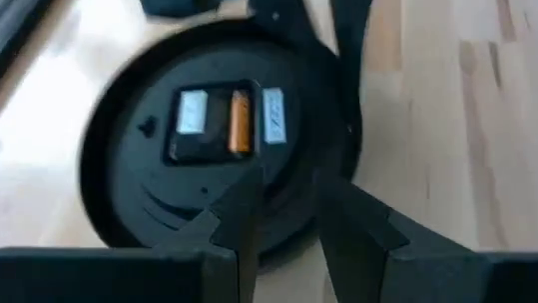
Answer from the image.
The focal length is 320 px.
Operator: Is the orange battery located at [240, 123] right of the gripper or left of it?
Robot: left
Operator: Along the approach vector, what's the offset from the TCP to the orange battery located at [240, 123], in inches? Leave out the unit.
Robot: 4.3
